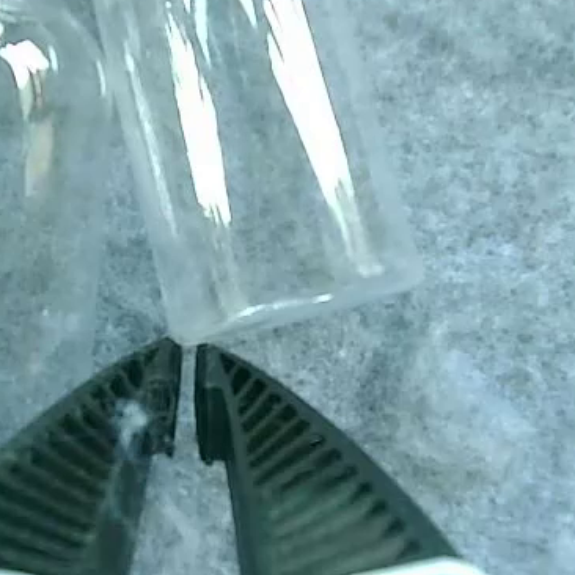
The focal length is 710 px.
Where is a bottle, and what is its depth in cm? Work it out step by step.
Position in the image: (275, 219)
Edge pixels: (119, 104), (351, 48)
Size in pixels = sqrt((351 - 119)^2 + (104 - 48)^2) = 239 px
Actual size: about 4.8 cm
Distance from the camera = focal length * actual size / size in pixels = 710 * 4.8 / 239 = 14.3 cm
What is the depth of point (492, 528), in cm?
13.3
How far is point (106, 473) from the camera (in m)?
0.095
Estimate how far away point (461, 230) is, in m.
0.141
